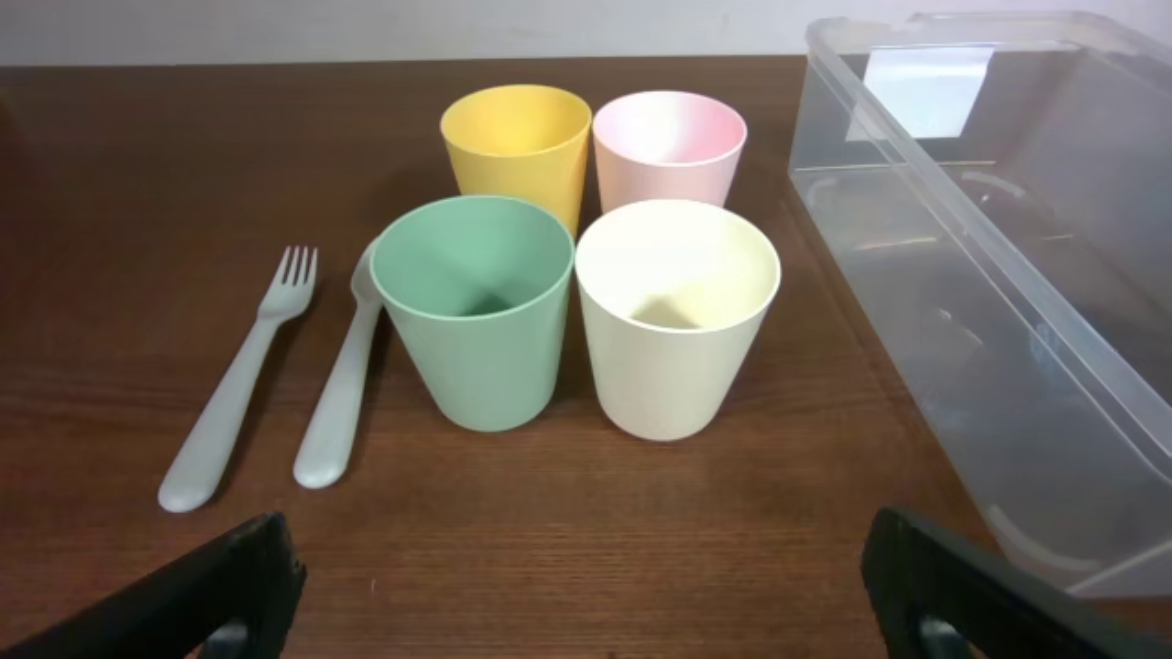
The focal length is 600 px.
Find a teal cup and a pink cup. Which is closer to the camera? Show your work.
Teal cup: at (473, 255), depth ≈ 27.0 cm
Pink cup: at (669, 134), depth ≈ 33.1 cm
Comparison: 27.0 < 33.1
Closer to the camera: teal cup
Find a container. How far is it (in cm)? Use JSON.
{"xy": [982, 156], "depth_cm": 41.9}
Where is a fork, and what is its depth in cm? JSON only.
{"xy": [202, 460], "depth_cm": 25.3}
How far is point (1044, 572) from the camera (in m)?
0.220
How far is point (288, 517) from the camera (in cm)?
24.4
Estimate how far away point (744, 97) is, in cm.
50.6
